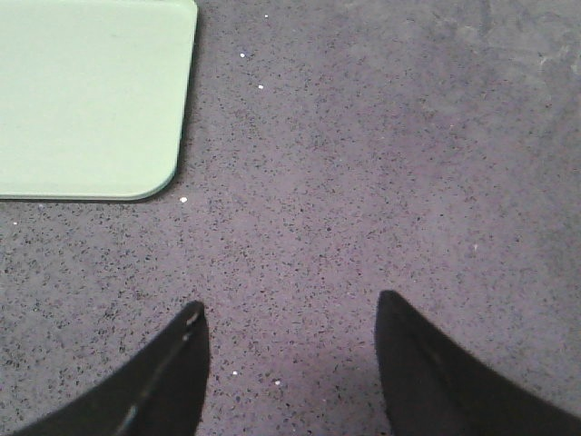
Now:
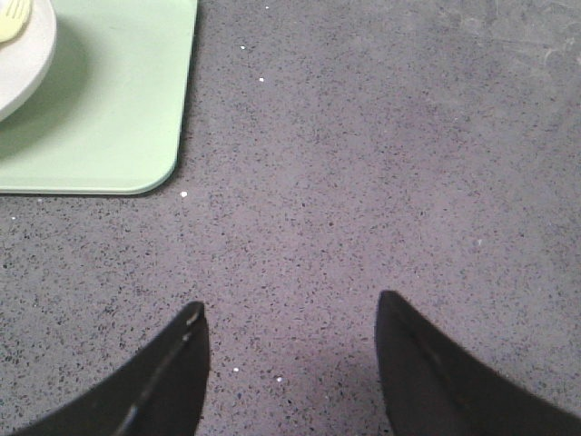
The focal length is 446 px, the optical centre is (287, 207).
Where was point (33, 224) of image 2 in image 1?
[34, 229]
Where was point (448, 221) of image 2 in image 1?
[445, 226]
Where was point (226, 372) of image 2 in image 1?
[225, 376]
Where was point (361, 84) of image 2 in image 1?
[359, 92]
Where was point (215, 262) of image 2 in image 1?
[214, 267]
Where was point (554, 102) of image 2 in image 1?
[549, 109]
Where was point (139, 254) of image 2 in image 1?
[139, 259]
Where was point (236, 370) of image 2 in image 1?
[235, 373]
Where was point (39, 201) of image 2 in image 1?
[40, 206]
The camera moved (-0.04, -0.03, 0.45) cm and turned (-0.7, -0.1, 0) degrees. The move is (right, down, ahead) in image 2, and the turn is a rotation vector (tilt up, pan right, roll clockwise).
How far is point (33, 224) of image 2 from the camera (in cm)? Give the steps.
In image 1: (34, 229)
Lens distortion: small
With the camera's turn undone = (34, 229) rotated by (0.7, 0.1, 0) degrees = (35, 224)
Disparity in x = 35 - 33 = 2 px, too small to triangulate
Estimated depth ≈ 32.9 cm
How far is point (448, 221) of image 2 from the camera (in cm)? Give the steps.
In image 1: (445, 226)
Lens distortion: small
With the camera's turn undone = (445, 226) rotated by (0.7, 0.1, 0) degrees = (446, 221)
Disparity in x = 446 - 448 = -2 px, too small to triangulate
Estimated depth ≈ 35.1 cm
